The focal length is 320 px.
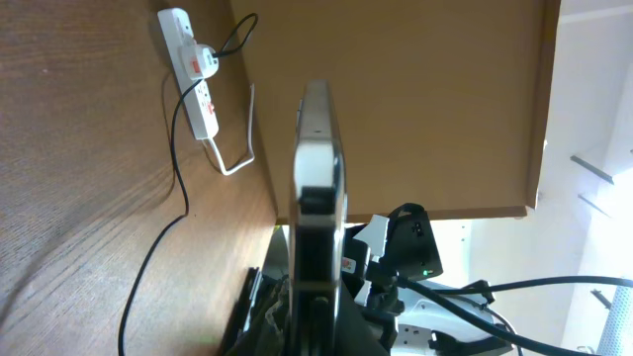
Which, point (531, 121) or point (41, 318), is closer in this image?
point (41, 318)

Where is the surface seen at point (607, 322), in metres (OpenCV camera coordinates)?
(2.230, 1.106, 2.443)

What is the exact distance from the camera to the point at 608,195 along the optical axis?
2471 millimetres

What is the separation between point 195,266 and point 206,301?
6.6 cm

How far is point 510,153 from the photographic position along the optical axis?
0.913m

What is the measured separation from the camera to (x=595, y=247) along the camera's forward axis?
8.812ft

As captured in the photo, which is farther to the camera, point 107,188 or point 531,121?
point 531,121

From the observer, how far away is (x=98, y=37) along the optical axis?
14.03 inches

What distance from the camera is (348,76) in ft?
2.840

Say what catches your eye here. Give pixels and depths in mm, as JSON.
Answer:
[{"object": "phone", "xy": [317, 168], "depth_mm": 62}]

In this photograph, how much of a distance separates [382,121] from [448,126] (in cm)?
18.4

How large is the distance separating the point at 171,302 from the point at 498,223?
2932mm

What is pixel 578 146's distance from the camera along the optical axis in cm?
241.0

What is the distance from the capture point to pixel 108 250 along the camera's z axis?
335mm

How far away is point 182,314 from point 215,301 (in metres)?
0.106

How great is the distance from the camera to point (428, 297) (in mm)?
353

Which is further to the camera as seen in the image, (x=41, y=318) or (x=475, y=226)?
(x=475, y=226)

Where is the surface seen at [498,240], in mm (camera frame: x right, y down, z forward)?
(1612, 550, 2828)
